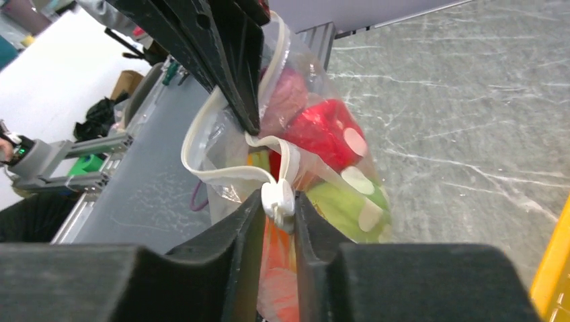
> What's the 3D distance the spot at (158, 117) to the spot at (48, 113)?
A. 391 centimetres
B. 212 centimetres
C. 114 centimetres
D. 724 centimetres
B
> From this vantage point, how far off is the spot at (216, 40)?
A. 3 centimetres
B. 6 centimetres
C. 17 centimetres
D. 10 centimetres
C
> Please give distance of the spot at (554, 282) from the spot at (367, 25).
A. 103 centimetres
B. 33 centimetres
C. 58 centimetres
C
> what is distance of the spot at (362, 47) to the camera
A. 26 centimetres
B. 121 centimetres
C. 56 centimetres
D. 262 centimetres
C
